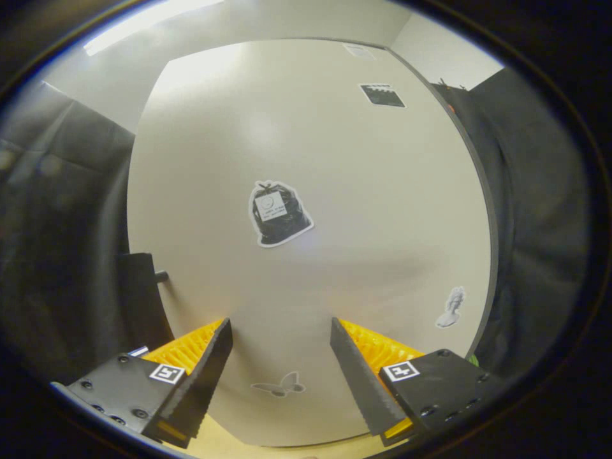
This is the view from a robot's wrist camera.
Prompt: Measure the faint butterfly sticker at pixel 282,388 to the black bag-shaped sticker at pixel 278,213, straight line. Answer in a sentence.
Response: The actual distance between the faint butterfly sticker at pixel 282,388 and the black bag-shaped sticker at pixel 278,213 is close to 6.5in.

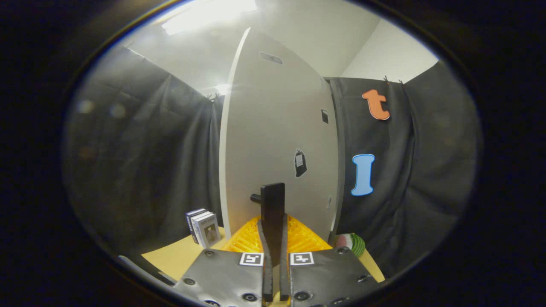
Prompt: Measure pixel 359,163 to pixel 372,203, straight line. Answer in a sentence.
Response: The actual distance between pixel 359,163 and pixel 372,203 is close to 13.2in.

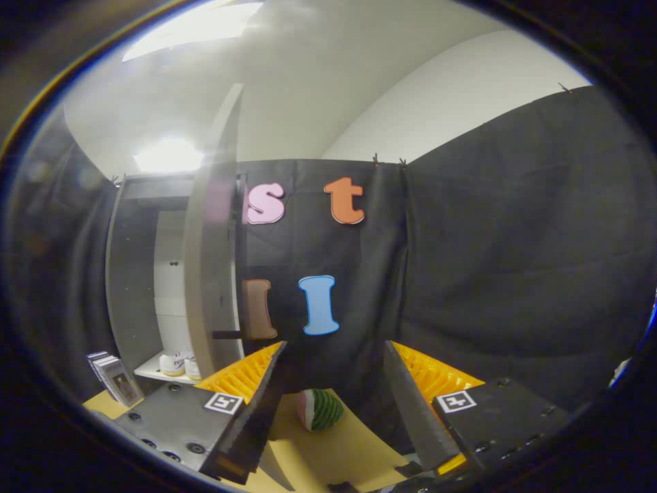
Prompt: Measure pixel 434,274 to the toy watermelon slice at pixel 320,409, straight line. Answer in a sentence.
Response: The actual distance between pixel 434,274 and the toy watermelon slice at pixel 320,409 is close to 28.5in.

